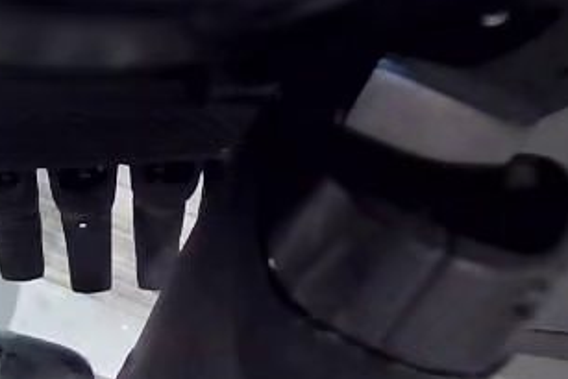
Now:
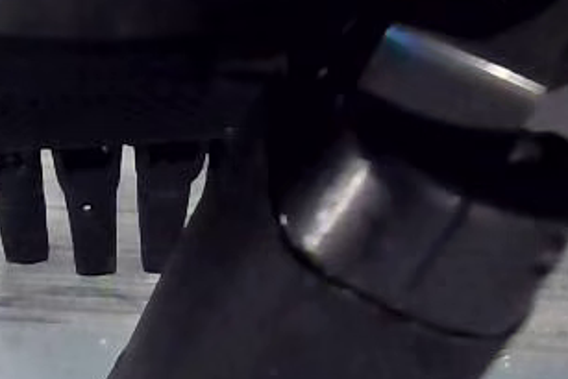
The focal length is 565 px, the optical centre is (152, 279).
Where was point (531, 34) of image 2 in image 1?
on the gripper
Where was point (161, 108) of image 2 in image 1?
on the gripper
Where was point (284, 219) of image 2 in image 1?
on the gripper
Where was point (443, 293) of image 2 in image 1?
on the gripper
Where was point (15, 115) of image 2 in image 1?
on the gripper
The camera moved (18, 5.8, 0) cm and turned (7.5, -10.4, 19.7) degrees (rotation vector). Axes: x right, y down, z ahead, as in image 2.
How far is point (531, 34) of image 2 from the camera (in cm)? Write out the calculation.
Same point in image 1: it moves with the camera, so can't triangulate
Estimated depth ≈ 4.4 cm
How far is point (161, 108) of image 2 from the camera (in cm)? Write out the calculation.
Same point in image 1: it moves with the camera, so can't triangulate
Estimated depth ≈ 6.2 cm
